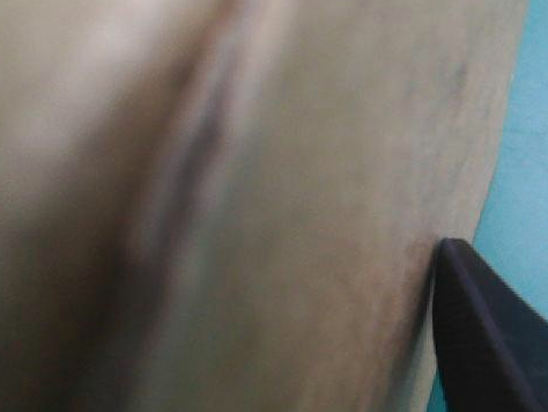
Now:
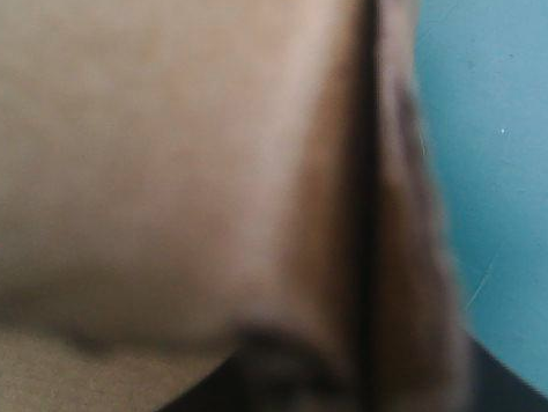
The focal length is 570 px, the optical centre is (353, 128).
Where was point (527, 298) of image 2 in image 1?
out of view
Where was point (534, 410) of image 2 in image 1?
on the gripper
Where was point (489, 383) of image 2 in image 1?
on the gripper
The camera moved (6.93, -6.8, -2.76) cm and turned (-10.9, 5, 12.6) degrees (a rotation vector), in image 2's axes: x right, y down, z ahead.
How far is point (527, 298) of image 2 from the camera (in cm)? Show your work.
In image 1: out of view, so can't triangulate
Depth by eye: about 21.7 cm
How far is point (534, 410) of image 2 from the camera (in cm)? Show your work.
In image 1: it moves with the camera, so can't triangulate
Depth by eye: about 6.4 cm
